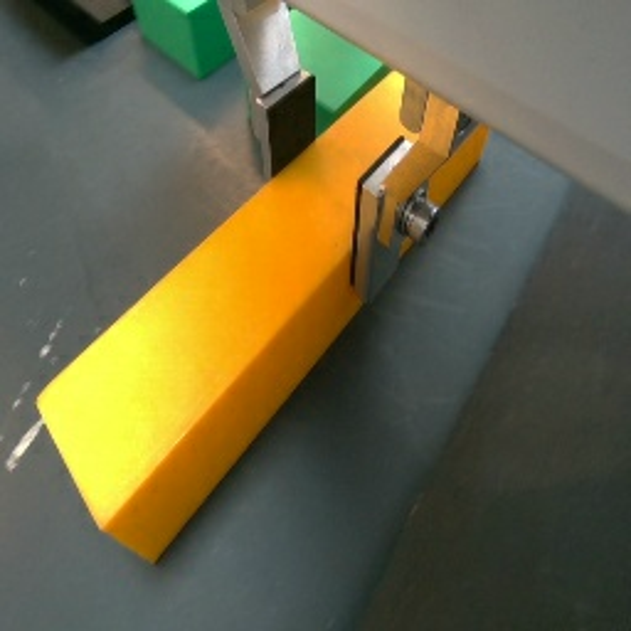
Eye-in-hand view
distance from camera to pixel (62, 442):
9.9 centimeters
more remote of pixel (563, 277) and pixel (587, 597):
Pixel (563, 277)
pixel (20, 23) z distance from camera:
25.9 centimeters
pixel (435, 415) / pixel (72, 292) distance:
15.5 centimeters
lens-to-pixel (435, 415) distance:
14.1 centimeters
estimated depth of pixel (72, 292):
16.5 centimeters
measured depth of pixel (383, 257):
12.2 centimeters
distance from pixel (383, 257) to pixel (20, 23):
29.1 centimeters
